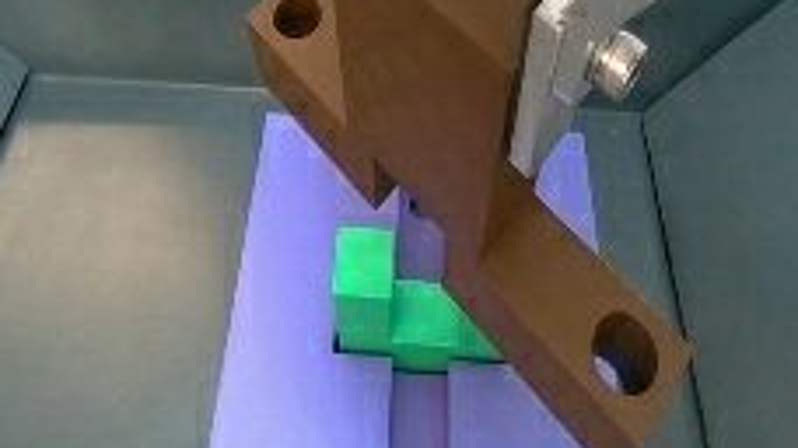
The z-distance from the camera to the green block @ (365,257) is 0.286 meters.
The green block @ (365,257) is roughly 0.028 meters across.
